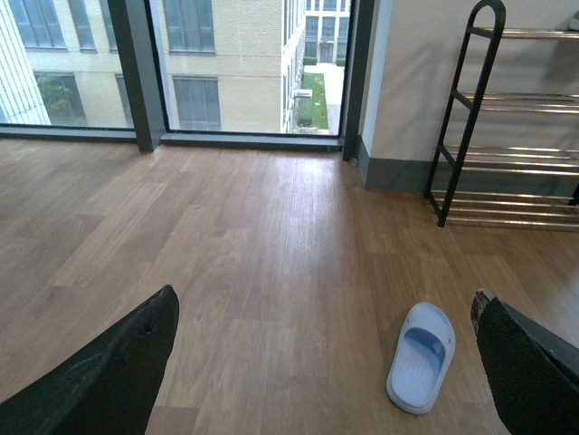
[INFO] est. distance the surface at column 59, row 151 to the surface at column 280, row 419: 1475 millimeters
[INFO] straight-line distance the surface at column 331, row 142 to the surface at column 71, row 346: 1234 millimeters
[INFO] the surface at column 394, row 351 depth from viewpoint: 681 millimeters
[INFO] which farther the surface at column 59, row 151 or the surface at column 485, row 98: the surface at column 59, row 151
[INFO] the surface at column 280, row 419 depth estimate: 567 millimeters
